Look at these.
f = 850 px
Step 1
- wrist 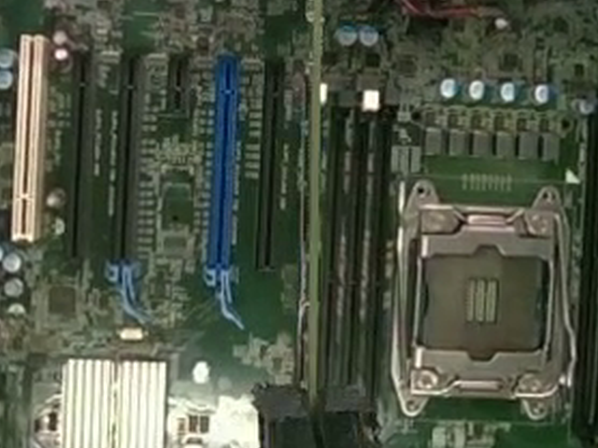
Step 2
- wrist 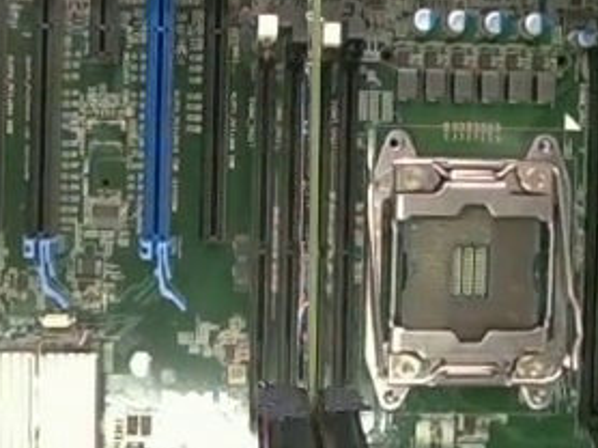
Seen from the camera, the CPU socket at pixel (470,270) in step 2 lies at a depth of 318 millimeters.
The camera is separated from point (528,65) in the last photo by 314 millimeters.
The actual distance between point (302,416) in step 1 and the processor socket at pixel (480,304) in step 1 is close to 246 millimeters.
